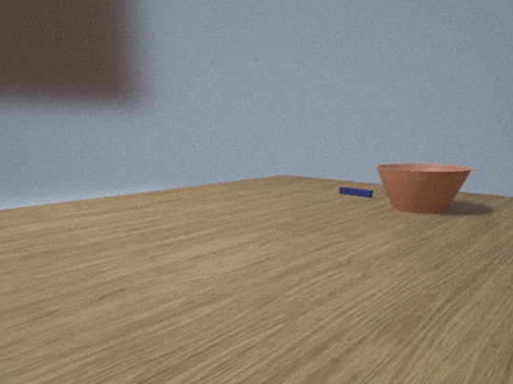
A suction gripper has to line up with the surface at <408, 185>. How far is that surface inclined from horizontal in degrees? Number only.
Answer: 66
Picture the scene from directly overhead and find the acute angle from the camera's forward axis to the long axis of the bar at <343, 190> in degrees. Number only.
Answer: 42
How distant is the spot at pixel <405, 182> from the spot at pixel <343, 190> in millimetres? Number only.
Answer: 205
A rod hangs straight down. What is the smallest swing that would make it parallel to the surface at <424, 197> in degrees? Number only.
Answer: 26
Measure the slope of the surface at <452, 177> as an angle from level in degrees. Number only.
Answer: 69
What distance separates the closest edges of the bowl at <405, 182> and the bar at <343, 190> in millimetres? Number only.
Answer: 63
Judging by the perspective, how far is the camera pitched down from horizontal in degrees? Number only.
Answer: 9
